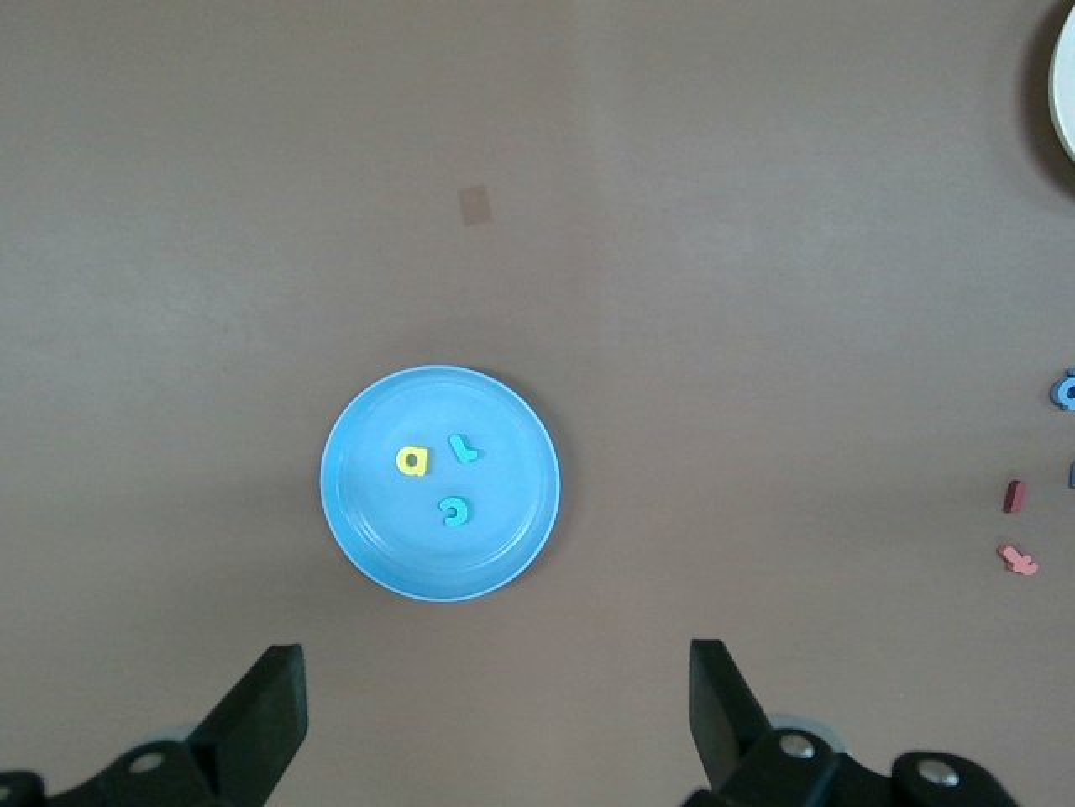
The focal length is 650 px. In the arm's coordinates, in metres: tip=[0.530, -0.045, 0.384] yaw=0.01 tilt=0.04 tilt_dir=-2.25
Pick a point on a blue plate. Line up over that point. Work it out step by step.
Blue plate: pixel (439, 463)
Going straight down, the gripper lands at: (542, 432)
Gap right in the image ≈ -0.089 m
Gap up in the image ≈ -0.027 m
Image right, in the arm's axes = (cos(yaw), sin(yaw)) = (cos(0.01), sin(0.01)) = (1.000, 0.010)
Image up, in the arm's axes = (-sin(yaw), cos(yaw)) = (-0.010, 1.000)
Move = gap right · image right + gap up · image up = -0.089 · (1.000, 0.010) + (-0.027) · (-0.010, 1.000) = (-0.089, -0.028) m
Target = tip + move = (0.530, -0.045) + (-0.089, -0.028) = (0.441, -0.073) m
Length of the move = √((-0.089)² + (-0.028)²) = 0.093 m
Already lined up (within 0.02 m)? 0.093 ≥ 0.02, so no
